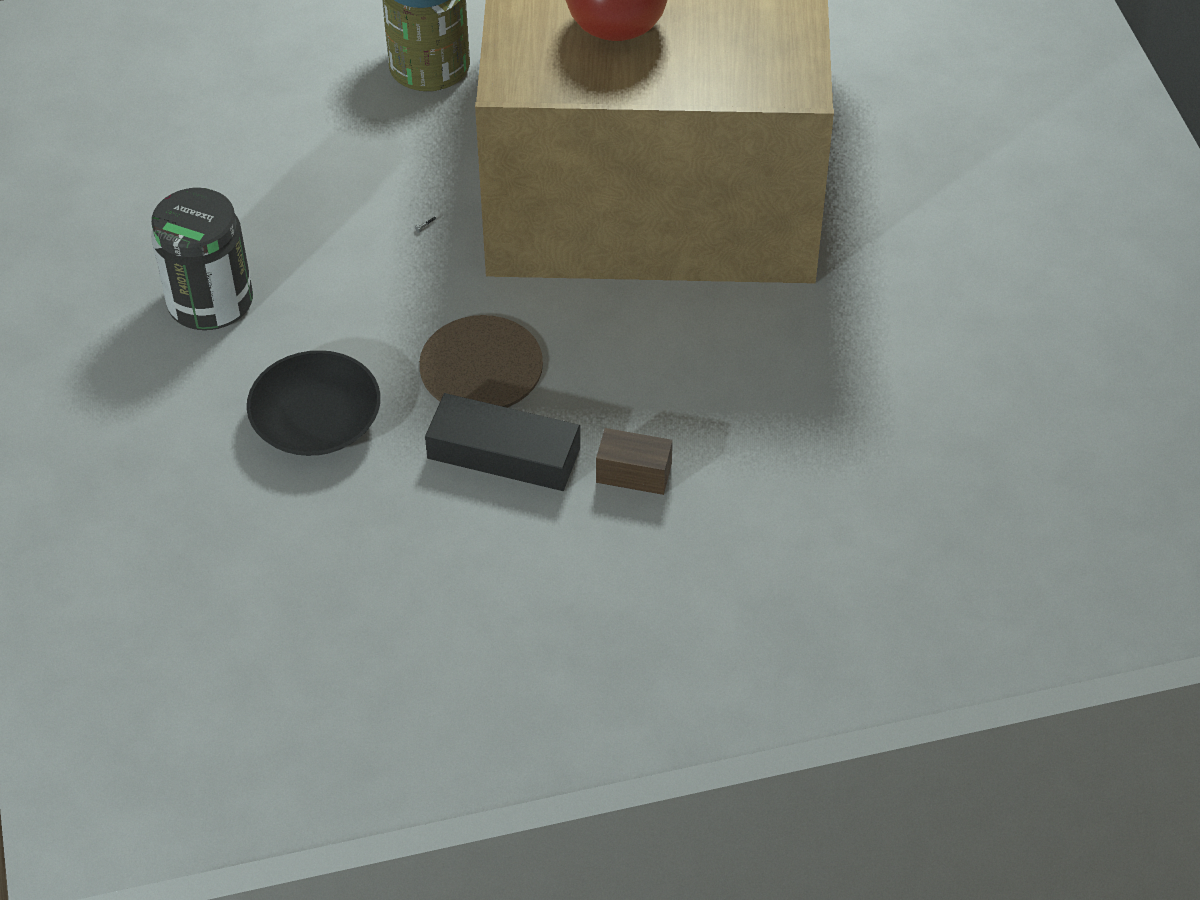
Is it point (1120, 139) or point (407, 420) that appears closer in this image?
point (407, 420)

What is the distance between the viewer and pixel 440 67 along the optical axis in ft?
6.755

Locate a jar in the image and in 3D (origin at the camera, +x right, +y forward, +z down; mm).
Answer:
[201, 259], at (-324, 1839, -155)

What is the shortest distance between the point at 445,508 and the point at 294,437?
14.3cm

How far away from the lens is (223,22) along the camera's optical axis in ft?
7.040

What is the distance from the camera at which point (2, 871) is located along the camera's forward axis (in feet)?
7.986

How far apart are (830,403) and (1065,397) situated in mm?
194

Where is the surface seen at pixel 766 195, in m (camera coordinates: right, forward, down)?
(0.137, 1.858, -0.209)

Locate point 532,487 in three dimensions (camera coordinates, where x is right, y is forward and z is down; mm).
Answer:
(-54, 1808, 30)

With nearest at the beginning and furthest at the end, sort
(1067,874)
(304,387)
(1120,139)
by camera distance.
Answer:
(1067,874)
(304,387)
(1120,139)

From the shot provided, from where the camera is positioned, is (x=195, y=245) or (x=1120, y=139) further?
(x=1120, y=139)

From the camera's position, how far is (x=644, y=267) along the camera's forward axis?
193.1cm

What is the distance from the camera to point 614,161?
6.011 ft

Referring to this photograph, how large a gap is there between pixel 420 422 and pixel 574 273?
201 mm

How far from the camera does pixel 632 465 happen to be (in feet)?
5.845

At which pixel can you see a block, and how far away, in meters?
(634, 461), 1.782 meters

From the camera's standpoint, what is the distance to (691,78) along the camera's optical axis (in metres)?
1.809

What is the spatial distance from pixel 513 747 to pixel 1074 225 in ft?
2.328

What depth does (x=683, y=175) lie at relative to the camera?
1.842 m
